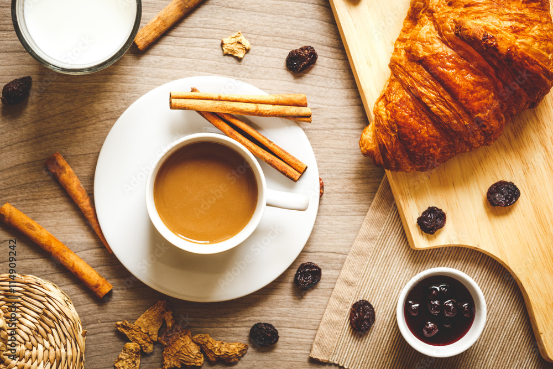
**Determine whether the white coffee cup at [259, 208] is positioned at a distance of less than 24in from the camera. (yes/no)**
yes

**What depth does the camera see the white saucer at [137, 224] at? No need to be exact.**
about 31cm

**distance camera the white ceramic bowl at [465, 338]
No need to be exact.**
about 31cm

